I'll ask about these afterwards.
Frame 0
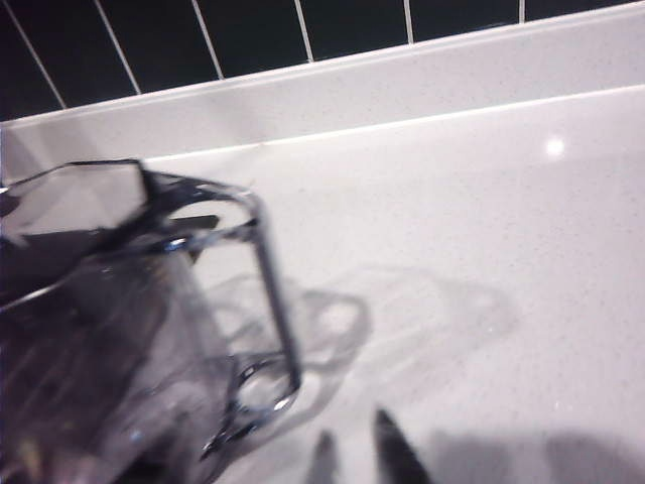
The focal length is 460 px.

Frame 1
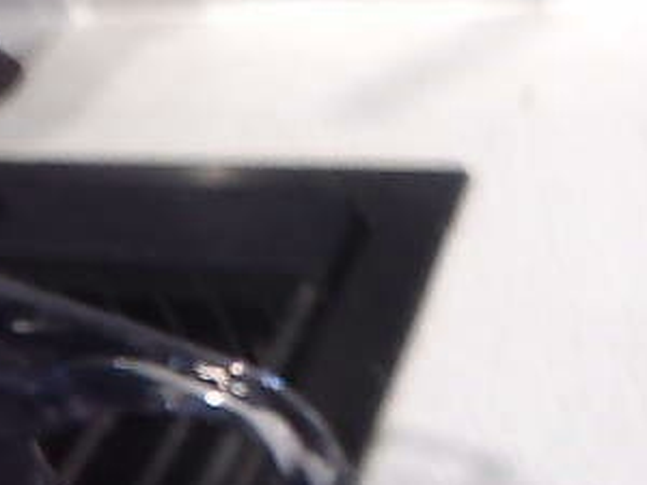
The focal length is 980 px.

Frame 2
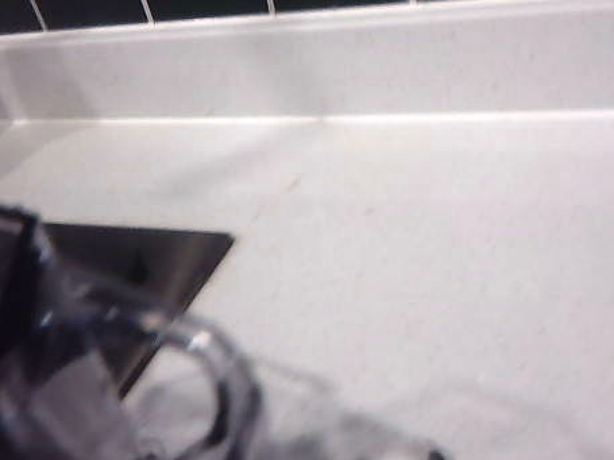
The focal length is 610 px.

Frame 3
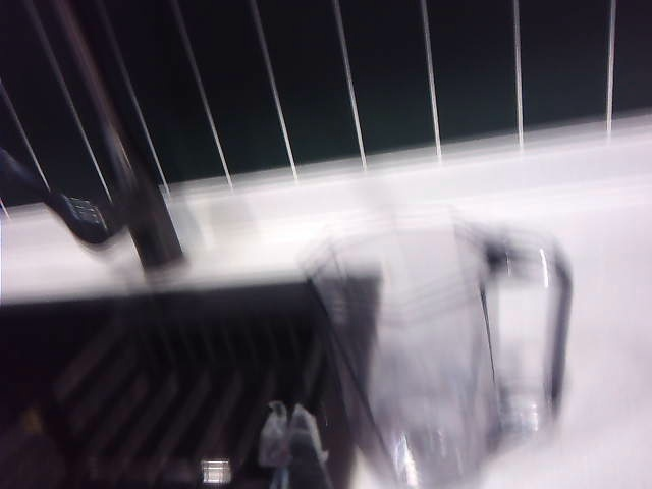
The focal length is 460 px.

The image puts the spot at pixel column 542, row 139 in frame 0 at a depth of 11.9 in.
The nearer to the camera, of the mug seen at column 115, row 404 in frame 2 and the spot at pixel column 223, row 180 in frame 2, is the mug seen at column 115, row 404 in frame 2.
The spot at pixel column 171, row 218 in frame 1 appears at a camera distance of 12.8 in.
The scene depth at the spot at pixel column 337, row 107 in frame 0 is 14.5 in.
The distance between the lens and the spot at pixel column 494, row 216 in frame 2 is 9.6 in.
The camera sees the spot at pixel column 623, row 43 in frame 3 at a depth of 15.5 in.
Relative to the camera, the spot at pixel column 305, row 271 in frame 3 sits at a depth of 17.7 in.
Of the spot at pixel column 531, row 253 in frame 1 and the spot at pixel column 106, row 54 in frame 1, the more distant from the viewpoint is the spot at pixel column 106, row 54 in frame 1.
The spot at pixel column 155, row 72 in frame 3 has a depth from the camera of 19.0 in.
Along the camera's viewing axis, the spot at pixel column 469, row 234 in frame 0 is 9.5 in out.
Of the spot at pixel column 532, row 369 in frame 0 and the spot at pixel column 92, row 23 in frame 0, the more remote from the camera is the spot at pixel column 92, row 23 in frame 0.
